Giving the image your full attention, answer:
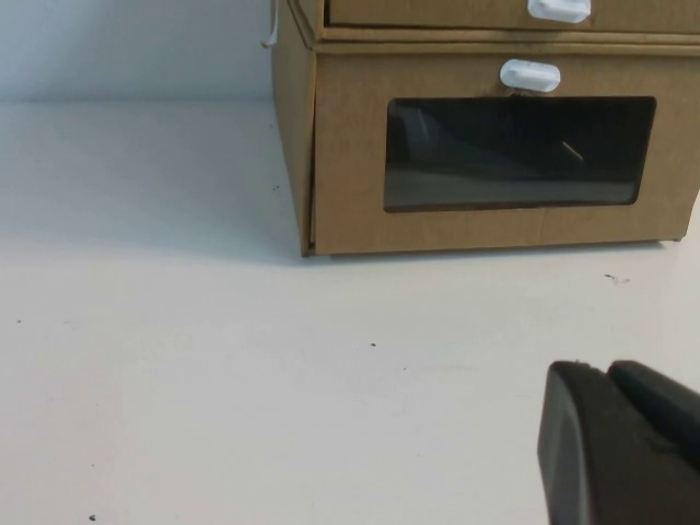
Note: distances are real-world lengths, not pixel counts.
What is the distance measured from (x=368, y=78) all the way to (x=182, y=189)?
207mm

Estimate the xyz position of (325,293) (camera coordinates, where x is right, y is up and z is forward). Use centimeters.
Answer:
(-1.1, -1.4, 41.9)

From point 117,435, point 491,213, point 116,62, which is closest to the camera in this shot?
point 117,435

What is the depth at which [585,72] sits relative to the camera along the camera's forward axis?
40.5 cm

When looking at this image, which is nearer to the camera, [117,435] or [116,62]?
[117,435]

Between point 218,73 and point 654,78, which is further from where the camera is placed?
point 218,73

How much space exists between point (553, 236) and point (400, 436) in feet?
0.715

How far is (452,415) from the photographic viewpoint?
0.336 meters

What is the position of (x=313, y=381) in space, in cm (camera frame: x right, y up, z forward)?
(-1.6, -5.8, 35.0)

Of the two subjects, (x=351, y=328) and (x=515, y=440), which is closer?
(x=515, y=440)

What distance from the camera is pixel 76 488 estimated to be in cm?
28.6

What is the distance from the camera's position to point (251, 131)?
640 mm

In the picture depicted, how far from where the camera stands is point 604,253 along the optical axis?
482 millimetres

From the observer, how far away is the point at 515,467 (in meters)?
0.310

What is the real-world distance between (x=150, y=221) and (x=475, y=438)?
0.285 meters

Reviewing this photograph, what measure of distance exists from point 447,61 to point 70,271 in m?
0.266

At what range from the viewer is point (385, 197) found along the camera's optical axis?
0.431 m

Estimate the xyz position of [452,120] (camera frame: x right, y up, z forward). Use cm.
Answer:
(6.8, 9.3, 41.1)

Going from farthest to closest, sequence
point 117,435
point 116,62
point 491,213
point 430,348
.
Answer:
point 116,62 > point 491,213 > point 430,348 > point 117,435

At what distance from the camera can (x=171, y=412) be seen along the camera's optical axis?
326 mm

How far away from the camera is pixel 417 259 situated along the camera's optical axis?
46.0cm

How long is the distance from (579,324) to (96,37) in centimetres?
53.0

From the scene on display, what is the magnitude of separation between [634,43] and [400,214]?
17.2 cm
